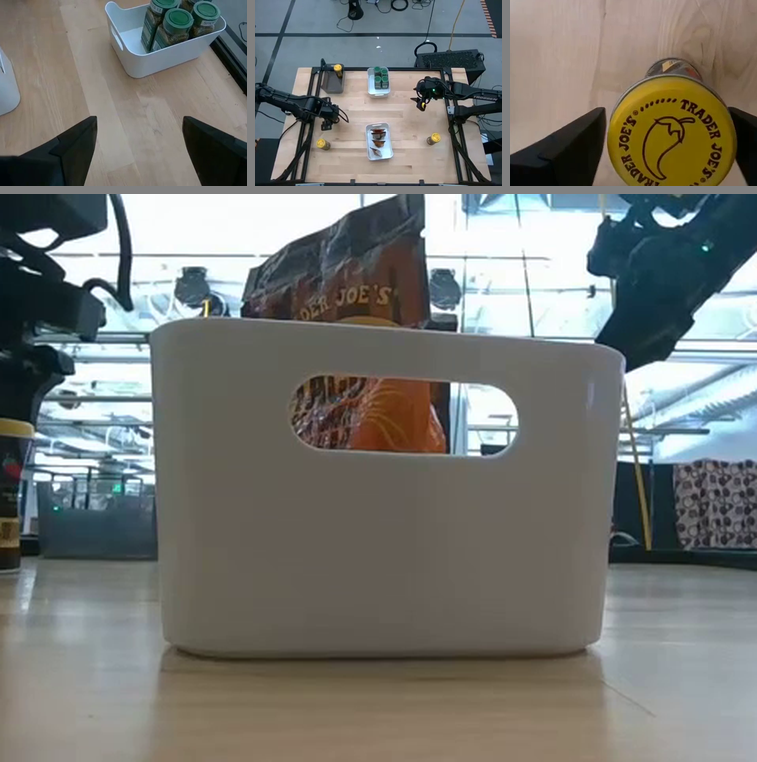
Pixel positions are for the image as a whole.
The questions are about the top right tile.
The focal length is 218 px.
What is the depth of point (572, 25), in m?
0.184
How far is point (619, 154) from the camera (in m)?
0.077
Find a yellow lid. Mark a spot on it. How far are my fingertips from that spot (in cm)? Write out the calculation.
Where the fingertips would meet: pixel (663, 120), depth ≈ 11.0 cm
Yellow lid: pixel (672, 135), depth ≈ 7.4 cm
Forward = object depth − fingertip depth = 7.4 − 11.0 = -3.6 cm
Right of the fingertips ≈ 0.0 cm
Down from the fingertips ≈ -0.1 cm
Total distance = √(forward² + right² + down²) = √((-3.6)² + 0.0² + (-0.1)²) = 3.6 cm
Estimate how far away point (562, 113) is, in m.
0.200
